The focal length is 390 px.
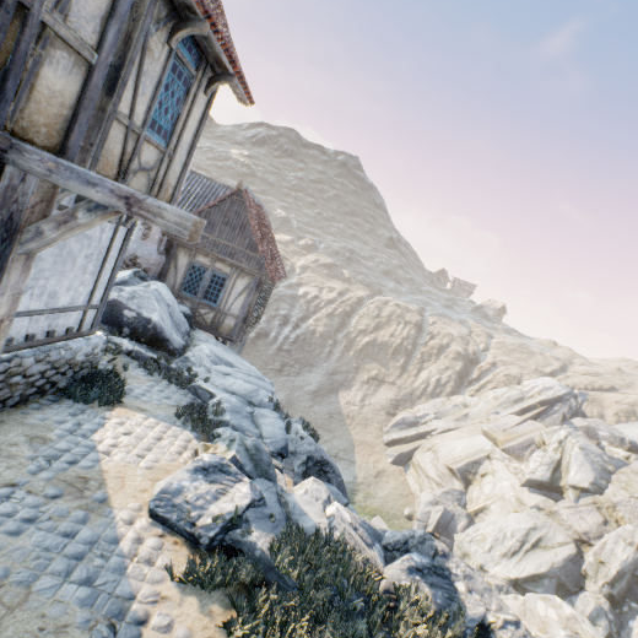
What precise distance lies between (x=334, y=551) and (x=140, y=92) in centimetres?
741

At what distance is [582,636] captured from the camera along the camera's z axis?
238 inches

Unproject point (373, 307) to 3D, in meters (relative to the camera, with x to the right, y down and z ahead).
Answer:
(7.82, -1.71, 55.34)

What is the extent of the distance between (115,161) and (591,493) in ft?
96.7

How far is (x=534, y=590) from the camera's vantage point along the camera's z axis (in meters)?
19.3

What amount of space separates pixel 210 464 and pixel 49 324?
3.85 m

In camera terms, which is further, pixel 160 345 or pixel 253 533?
pixel 160 345

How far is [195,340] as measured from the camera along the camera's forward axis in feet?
46.2

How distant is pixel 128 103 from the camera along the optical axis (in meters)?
5.77

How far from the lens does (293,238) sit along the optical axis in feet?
231

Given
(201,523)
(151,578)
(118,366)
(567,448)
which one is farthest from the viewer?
(567,448)

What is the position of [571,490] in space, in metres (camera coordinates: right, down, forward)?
(15.68, 10.60, 24.12)

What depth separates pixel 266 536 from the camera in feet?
18.9

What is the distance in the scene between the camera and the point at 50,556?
4607 mm

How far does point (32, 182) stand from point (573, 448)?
3165 cm

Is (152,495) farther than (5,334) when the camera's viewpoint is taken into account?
Yes

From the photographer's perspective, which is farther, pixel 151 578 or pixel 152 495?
pixel 152 495

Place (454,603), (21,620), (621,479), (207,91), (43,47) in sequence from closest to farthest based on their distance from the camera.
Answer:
(43,47) → (21,620) → (454,603) → (207,91) → (621,479)

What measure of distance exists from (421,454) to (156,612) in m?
30.9

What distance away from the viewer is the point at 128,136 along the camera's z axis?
238 inches

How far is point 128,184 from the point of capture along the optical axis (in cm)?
658

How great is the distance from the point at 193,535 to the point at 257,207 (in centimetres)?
1485

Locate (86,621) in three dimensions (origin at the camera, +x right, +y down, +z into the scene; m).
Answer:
(-2.30, 3.00, 4.10)
